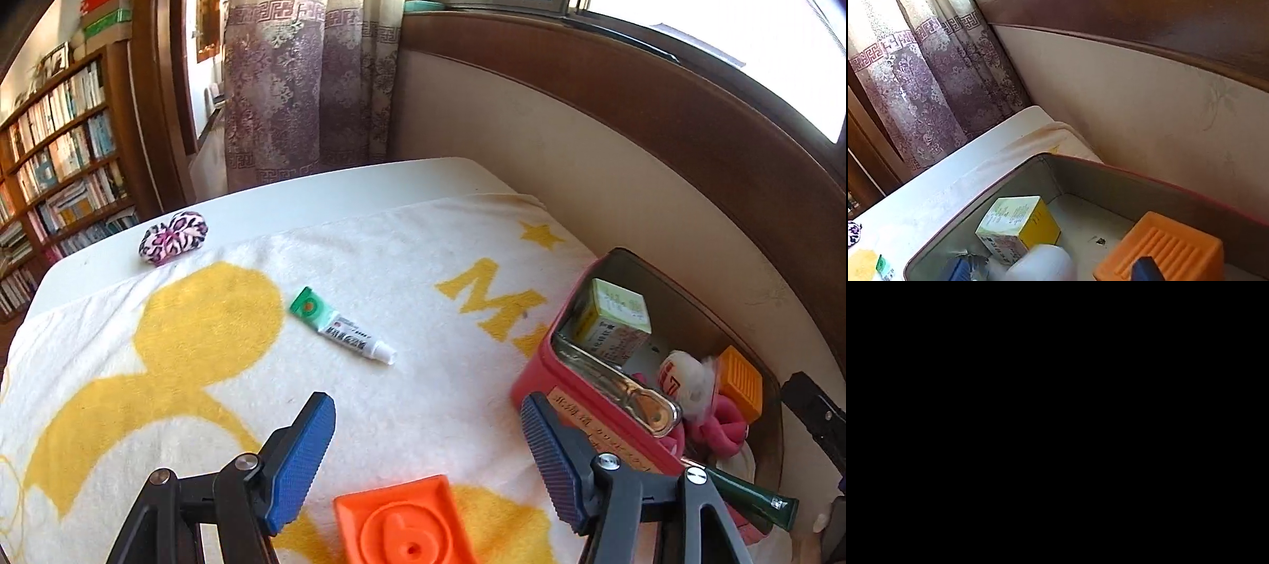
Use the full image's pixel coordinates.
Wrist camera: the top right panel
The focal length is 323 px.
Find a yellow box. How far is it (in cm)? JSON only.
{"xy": [1016, 223], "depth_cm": 25.8}
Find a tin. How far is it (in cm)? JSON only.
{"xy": [1158, 188], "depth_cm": 21.0}
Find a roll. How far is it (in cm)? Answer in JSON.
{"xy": [1042, 273], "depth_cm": 20.3}
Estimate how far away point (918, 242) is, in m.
0.415
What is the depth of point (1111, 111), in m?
0.350
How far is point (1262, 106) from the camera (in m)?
0.126
